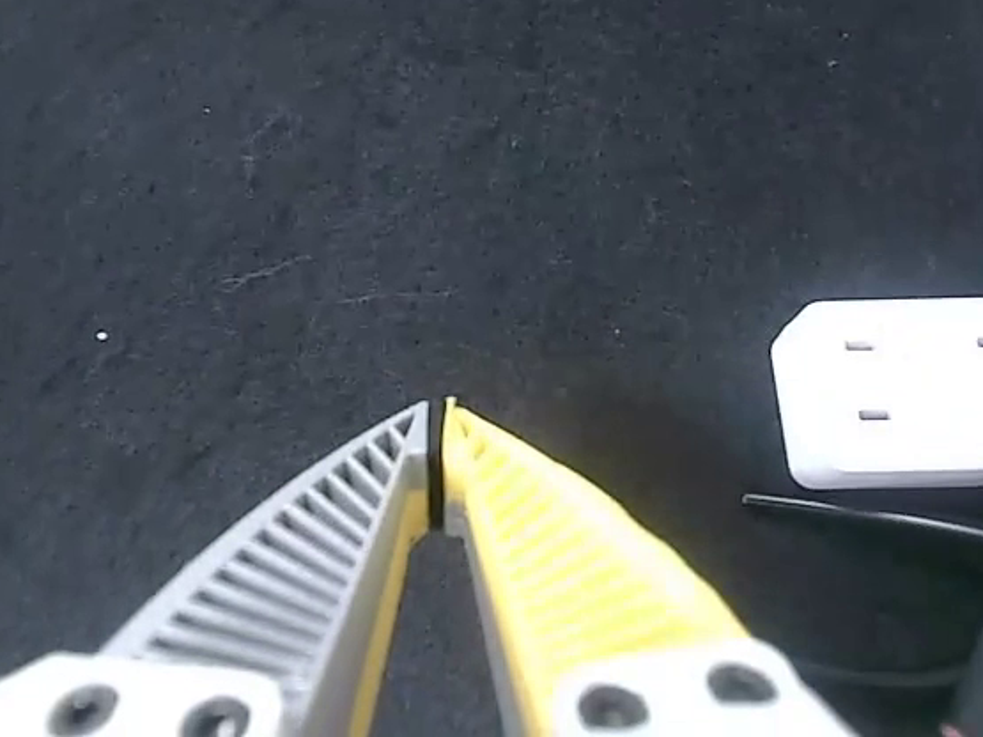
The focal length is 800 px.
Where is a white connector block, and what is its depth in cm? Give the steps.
Position in the image: (904, 392)
Endpoints: (916, 300), (919, 486)
Size in pixels = √((919 - 916)² + (486 - 300)²) = 186 px
Real size ≈ 3.1 cm
Depth = focal length × real size / size in pixels = 800 × 3.1 / 186 = 13.3 cm
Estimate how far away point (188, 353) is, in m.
0.179
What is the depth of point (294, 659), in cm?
8.1
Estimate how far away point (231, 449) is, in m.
0.171
